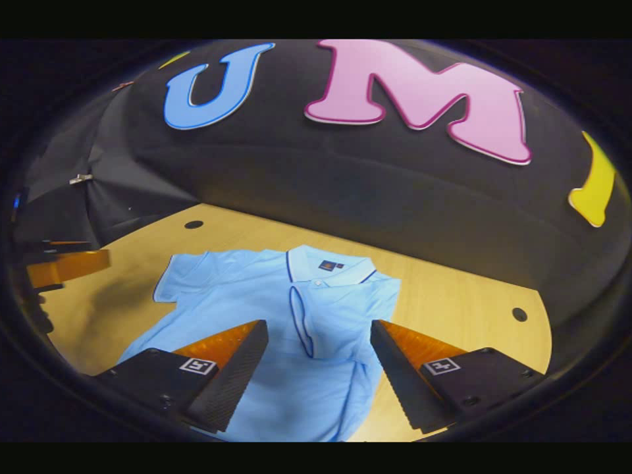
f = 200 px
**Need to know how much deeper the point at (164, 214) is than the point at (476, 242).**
0.257 m.

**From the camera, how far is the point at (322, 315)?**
0.297 m.

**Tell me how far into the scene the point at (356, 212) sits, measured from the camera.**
0.411 m.

